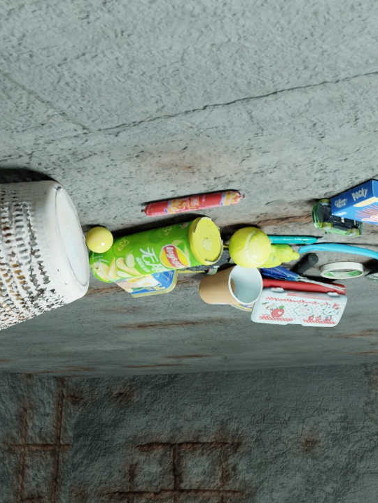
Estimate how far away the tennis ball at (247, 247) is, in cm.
99.1
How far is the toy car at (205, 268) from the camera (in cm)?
107.4
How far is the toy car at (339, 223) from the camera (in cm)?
90.4
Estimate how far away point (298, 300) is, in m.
1.255
